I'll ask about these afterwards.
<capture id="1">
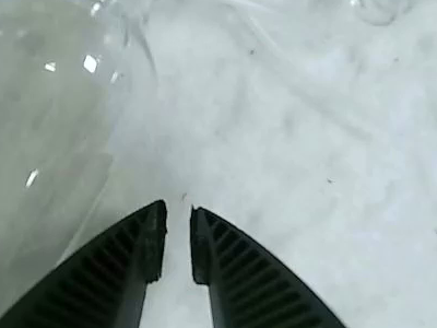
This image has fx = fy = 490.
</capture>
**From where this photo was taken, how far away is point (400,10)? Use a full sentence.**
Along the camera's viewing axis, point (400,10) is 0.151 metres out.

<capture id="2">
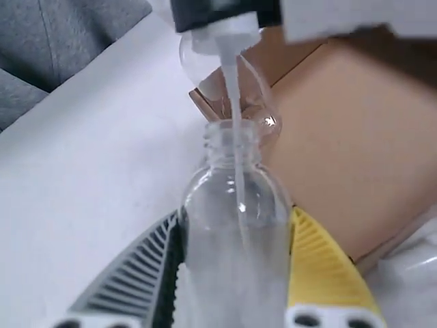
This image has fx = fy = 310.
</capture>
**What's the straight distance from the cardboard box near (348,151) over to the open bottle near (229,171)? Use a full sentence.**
Between the cardboard box near (348,151) and the open bottle near (229,171), the distance is 0.112 metres.

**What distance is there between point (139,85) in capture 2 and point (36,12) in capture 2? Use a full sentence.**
A string stretched from point (139,85) in capture 2 to point (36,12) in capture 2 would measure 0.132 metres.

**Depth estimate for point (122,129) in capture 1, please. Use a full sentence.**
Along the camera's viewing axis, point (122,129) in capture 1 is 0.133 metres out.

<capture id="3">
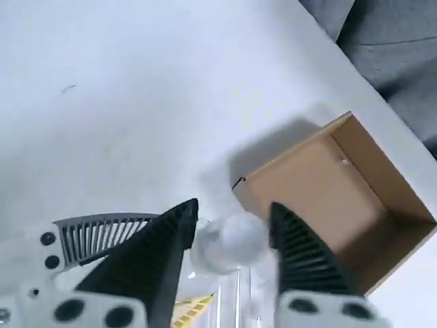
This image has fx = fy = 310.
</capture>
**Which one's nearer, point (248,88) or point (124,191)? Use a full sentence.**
Of point (248,88) and point (124,191), the lower depth value goes to point (124,191).

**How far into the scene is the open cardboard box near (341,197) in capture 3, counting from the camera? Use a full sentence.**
The distance from the camera to the open cardboard box near (341,197) in capture 3 is 0.353 metres.

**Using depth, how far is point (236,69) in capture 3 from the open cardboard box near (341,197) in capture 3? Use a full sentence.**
Going straight from point (236,69) in capture 3 to the open cardboard box near (341,197) in capture 3 covers 0.201 metres.

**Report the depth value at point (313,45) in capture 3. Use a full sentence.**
Point (313,45) in capture 3 sits 0.419 metres from the camera.

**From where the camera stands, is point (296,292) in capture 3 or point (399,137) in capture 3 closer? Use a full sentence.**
Comparing how far point (296,292) in capture 3 and point (399,137) in capture 3 are from the camera, the nearer is point (296,292) in capture 3.

